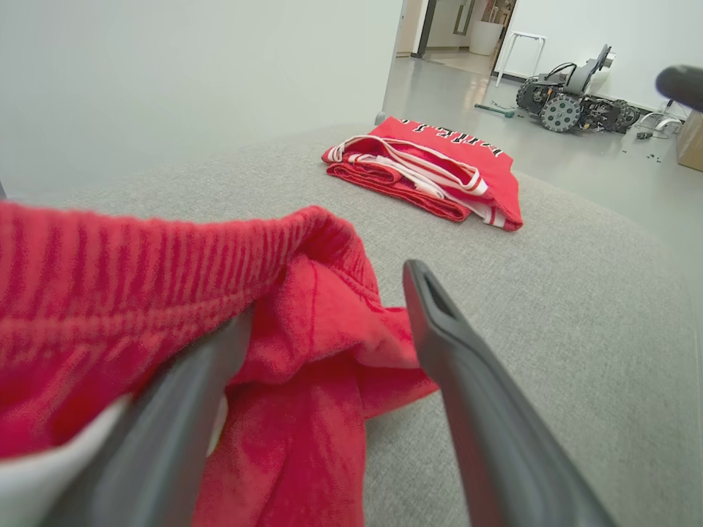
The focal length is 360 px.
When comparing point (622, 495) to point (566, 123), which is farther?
point (566, 123)

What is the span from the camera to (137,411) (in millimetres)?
58

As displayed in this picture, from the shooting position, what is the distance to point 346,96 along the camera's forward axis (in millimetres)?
931

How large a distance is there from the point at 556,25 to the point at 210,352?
398.8cm

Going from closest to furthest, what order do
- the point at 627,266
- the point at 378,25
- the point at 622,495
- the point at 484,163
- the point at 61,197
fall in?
the point at 622,495, the point at 61,197, the point at 627,266, the point at 484,163, the point at 378,25

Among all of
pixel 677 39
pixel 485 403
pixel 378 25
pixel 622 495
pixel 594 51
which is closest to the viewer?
pixel 485 403

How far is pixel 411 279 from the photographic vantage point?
0.10 metres

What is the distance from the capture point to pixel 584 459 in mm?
183

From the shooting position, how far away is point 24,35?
38.9 centimetres

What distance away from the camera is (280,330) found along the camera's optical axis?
97 mm

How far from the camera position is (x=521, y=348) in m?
0.23

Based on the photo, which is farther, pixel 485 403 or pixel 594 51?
pixel 594 51

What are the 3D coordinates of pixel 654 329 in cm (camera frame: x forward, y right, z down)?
(27.4, 22.0, 4.8)

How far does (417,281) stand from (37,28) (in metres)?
0.60

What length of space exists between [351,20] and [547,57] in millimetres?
3228

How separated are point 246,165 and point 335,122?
65.1cm

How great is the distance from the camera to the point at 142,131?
0.57m

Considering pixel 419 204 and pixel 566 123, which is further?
pixel 566 123

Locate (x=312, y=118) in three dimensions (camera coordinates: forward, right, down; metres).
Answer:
(0.875, -0.098, -0.365)

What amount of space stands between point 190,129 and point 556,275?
0.63m

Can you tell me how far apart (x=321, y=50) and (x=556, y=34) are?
3.29m

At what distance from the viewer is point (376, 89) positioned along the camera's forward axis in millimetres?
1014

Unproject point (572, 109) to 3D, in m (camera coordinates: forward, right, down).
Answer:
(2.780, 1.670, -1.172)
